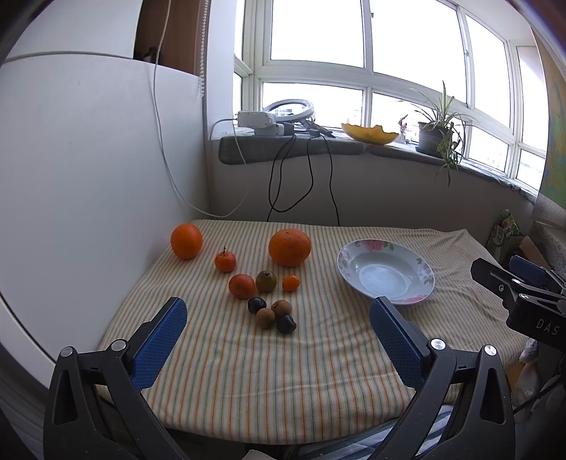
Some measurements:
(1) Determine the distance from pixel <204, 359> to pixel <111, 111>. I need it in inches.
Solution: About 14.7 in
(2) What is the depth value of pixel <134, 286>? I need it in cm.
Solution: About 32.2 cm
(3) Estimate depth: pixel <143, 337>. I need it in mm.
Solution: About 68 mm
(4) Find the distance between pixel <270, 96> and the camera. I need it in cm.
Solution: About 116.4 cm
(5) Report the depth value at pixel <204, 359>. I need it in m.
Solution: About 0.217 m
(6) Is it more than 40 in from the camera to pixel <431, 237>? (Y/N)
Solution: N
